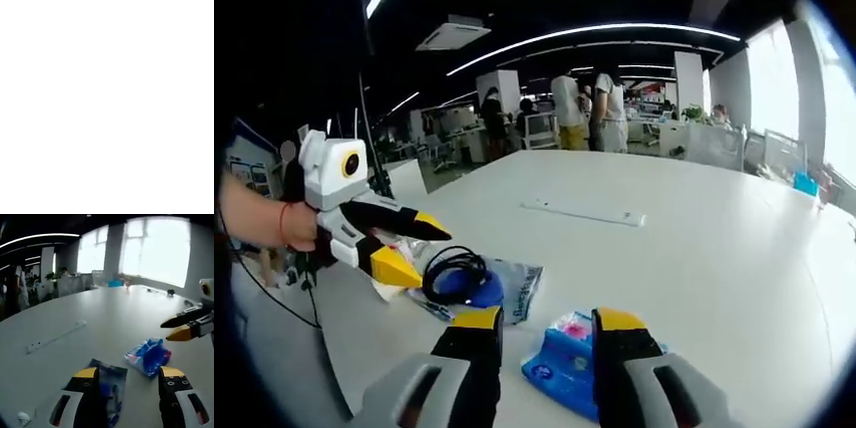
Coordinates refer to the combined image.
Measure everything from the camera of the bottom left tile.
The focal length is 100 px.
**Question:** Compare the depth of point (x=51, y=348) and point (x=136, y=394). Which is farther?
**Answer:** point (x=51, y=348)

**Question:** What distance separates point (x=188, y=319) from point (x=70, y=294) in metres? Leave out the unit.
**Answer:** 1.56

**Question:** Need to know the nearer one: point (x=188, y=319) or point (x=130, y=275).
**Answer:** point (x=188, y=319)

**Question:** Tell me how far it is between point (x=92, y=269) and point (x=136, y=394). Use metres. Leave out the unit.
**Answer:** 3.71

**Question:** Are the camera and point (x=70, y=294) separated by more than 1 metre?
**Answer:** Yes

